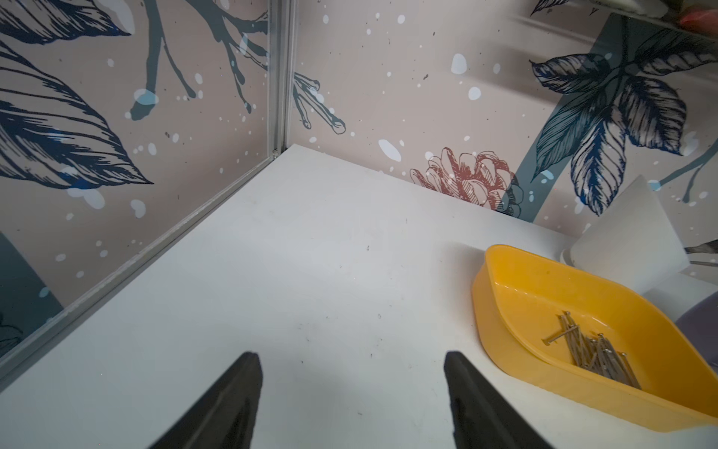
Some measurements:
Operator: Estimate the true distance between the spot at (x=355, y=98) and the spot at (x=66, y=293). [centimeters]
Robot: 51.9
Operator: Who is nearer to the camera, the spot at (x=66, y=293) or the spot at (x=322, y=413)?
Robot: spot at (x=322, y=413)
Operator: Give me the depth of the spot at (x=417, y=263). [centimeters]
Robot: 39.2
